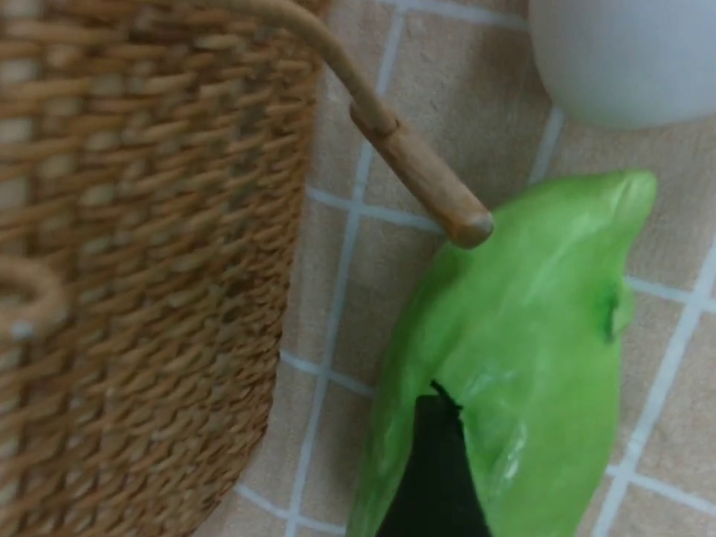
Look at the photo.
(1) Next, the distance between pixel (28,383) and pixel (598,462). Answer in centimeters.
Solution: roughly 9.5 centimeters
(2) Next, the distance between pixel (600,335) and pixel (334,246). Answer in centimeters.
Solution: roughly 7.1 centimeters
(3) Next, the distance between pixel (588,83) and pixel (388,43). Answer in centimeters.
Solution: roughly 5.8 centimeters
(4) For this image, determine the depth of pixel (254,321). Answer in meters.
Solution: roughly 0.153 meters
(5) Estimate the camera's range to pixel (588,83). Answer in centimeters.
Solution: roughly 10.4 centimeters
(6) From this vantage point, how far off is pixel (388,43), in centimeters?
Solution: roughly 15.0 centimeters
